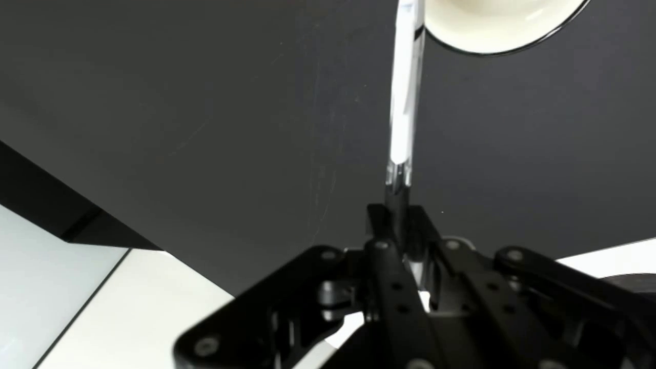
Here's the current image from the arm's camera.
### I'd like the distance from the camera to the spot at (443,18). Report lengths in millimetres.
~219 millimetres

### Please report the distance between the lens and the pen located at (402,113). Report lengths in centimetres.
~14.5 centimetres

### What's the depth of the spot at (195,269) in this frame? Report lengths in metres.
~0.787 metres

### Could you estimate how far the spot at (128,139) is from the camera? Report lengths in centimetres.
~53.6 centimetres

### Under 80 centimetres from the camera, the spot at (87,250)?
no

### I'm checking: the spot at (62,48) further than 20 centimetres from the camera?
yes

